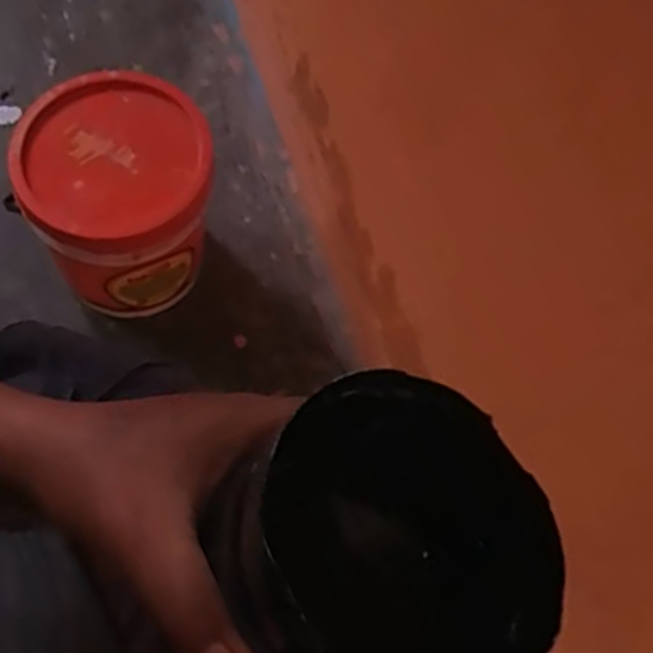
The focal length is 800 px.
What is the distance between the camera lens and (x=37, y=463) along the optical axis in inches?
11.23

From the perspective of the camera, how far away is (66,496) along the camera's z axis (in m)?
0.273

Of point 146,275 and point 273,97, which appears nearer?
point 146,275

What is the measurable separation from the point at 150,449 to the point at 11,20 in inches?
39.81

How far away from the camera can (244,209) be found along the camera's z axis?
960 mm

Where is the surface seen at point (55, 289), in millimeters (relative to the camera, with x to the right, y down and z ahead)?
(-323, -44, 919)

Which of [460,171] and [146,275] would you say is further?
[146,275]

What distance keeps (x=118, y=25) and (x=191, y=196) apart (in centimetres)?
49.9

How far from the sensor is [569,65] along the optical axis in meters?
0.427

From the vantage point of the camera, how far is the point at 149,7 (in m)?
1.090

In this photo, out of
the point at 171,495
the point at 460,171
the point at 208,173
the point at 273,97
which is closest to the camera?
the point at 171,495

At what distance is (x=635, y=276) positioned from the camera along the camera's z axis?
0.417 meters

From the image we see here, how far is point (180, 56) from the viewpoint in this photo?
3.461 ft

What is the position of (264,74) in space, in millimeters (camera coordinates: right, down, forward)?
(-81, -310, 999)

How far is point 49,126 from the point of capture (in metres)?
0.771

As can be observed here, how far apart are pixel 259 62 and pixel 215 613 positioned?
0.872m

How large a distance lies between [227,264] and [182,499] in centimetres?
70.3

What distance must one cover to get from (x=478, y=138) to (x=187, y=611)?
1.196 ft

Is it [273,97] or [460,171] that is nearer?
[460,171]

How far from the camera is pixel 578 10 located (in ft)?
1.342

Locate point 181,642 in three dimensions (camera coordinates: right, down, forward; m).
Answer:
(-0.046, 0.100, 0.247)

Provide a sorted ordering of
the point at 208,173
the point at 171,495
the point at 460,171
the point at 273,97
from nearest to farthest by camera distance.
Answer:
the point at 171,495
the point at 460,171
the point at 208,173
the point at 273,97

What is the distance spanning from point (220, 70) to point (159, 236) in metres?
0.374
